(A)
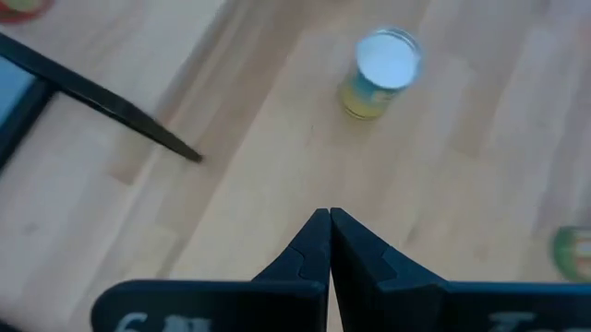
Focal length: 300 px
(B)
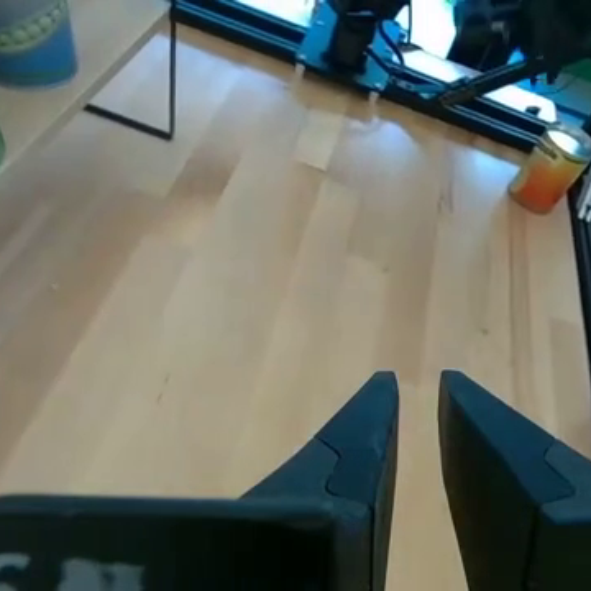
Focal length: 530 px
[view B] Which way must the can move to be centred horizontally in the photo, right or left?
Left.

